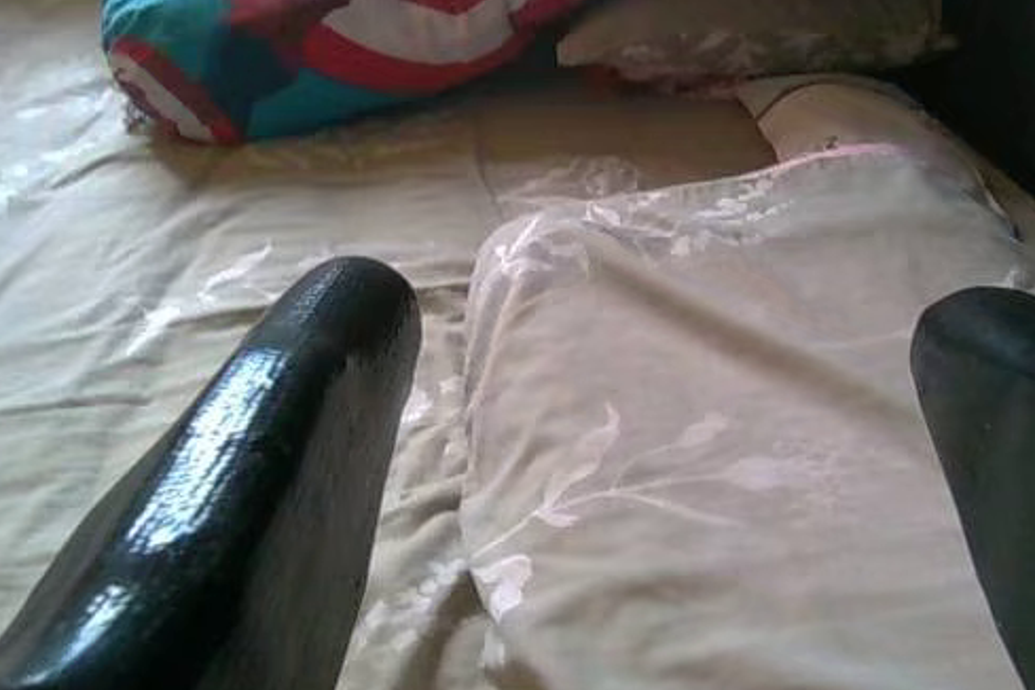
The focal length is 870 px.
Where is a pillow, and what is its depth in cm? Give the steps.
Location: (667, 26)
Edges: (567, 31), (941, 17)
Size in pixels = √((941 − 567)² + (31 − 17)²) = 374 px
Real size ≈ 39.0 cm
Depth = focal length × real size / size in pixels = 870 × 39.0 / 374 = 90.7 cm
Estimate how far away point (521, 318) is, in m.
0.537
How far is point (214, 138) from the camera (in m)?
0.854
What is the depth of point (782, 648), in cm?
34.3
